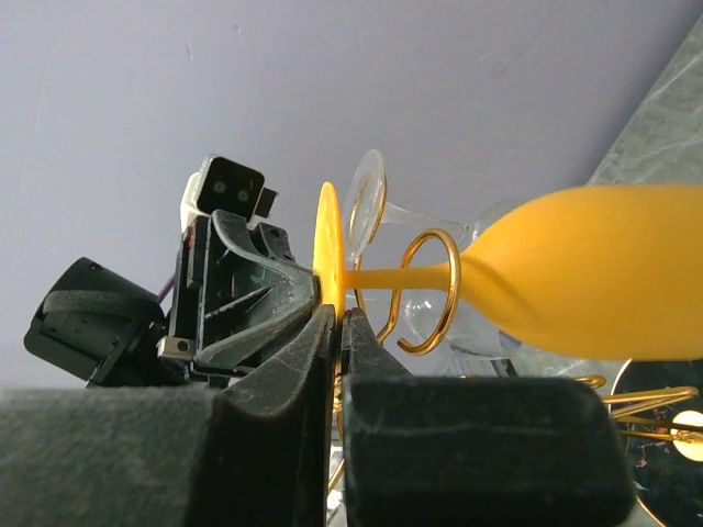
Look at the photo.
Is point (538,124) more distant from the camera than 200 millimetres? True or false? True.
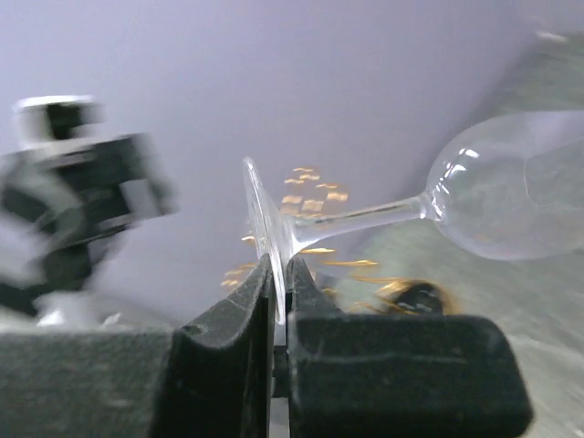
Is point (412,286) more distant from the camera than 300 millimetres? True or false? True.
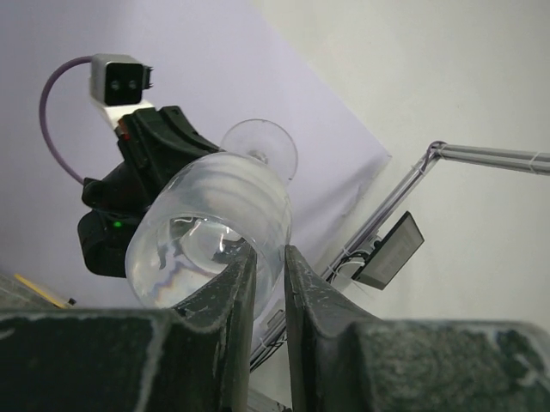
Is point (76,86) more distant from the camera than 1000 millimetres? True or false? False.
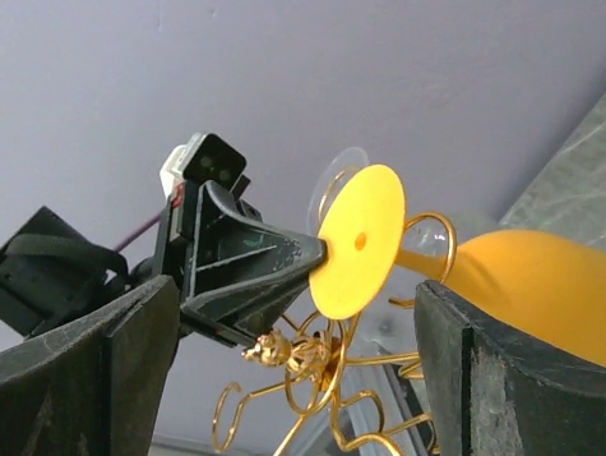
Is point (229,194) more distant from the camera than 200 millimetres? True or false? True.
